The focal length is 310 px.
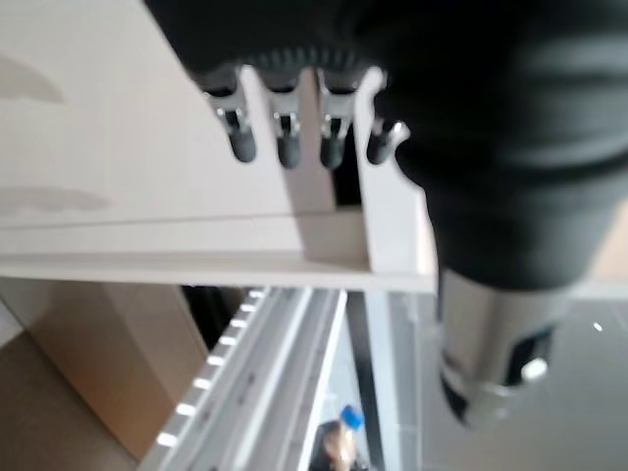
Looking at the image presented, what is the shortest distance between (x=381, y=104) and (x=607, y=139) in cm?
3.6

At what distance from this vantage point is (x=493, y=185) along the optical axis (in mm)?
49

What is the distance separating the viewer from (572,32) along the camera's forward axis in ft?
0.12

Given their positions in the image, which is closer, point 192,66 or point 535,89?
point 535,89

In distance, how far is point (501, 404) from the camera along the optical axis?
73mm

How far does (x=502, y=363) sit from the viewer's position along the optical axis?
66 millimetres

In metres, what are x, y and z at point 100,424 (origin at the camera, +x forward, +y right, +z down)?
(0.824, -0.590, 0.460)

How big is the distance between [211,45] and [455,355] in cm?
8.7

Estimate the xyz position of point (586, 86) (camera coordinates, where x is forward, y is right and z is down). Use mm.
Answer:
(41, 35, -22)

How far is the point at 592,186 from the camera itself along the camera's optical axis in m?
0.05

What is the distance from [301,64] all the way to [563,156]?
52 mm

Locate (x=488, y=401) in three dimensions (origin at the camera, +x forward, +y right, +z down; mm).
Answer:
(73, 39, 35)

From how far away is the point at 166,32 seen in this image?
0.209 feet

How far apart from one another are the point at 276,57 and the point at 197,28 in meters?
0.02

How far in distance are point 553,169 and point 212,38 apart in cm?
6.7

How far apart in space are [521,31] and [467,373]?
6.6cm

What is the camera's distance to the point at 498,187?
0.159 feet

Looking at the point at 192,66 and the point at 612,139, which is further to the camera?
the point at 192,66

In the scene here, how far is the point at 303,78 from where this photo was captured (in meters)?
0.20

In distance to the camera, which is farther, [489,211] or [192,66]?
[192,66]

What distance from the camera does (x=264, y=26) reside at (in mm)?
58
